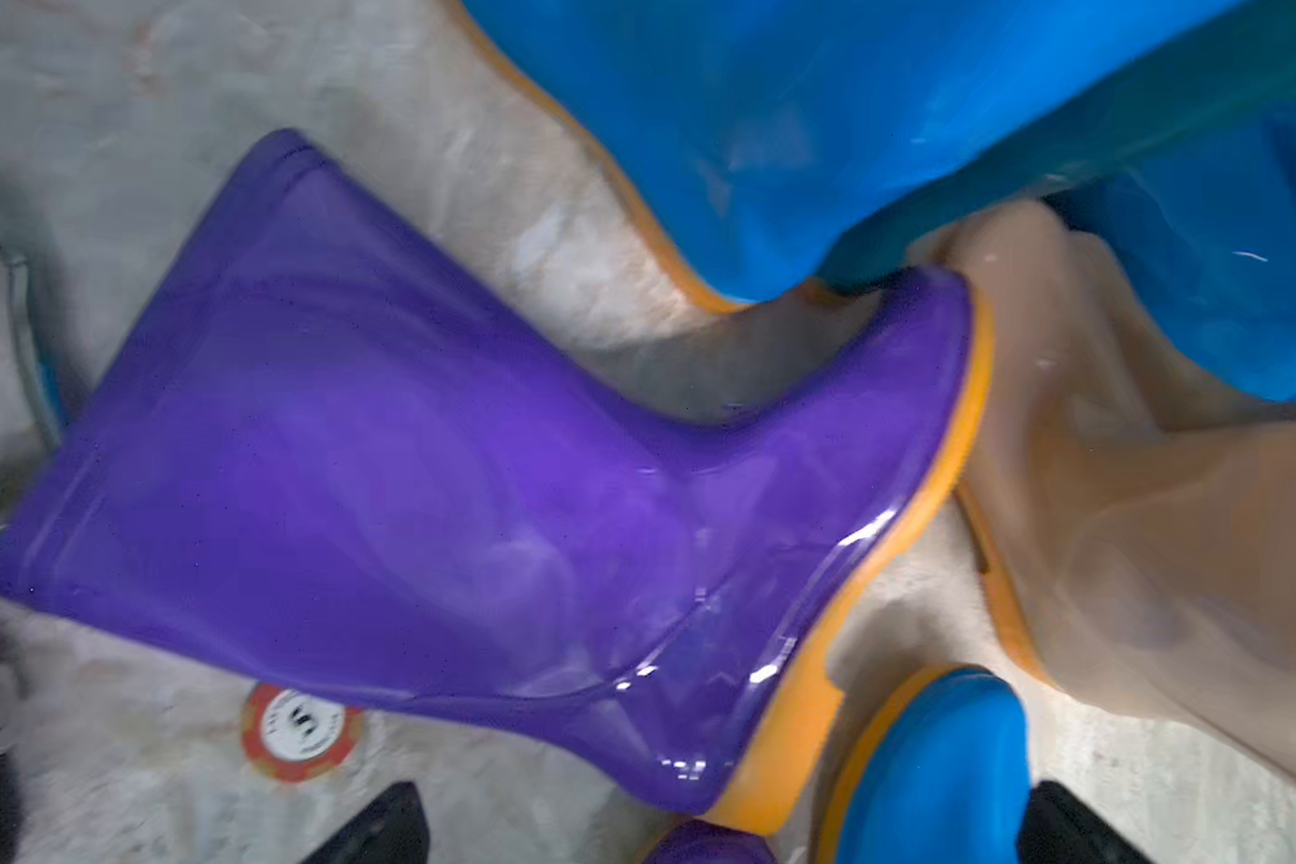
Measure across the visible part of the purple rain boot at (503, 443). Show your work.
True size ≈ 26.9 cm
Endpoints: (135, 326), (883, 564)
Size in pixels = √((883 − 135)² + (564 − 326)²) = 785 px
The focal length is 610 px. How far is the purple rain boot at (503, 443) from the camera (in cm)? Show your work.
Depth = focal length × true size ÷ size in pixels = 610 × 26.9 ÷ 785 = 20.9 cm
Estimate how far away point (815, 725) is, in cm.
23.5
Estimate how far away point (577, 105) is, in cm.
26.0
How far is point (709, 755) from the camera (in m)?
0.229
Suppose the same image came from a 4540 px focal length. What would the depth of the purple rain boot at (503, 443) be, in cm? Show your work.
Depth = focal length × true size ÷ size in pixels = 4540 × 26.9 ÷ 785 = 155.6 cm
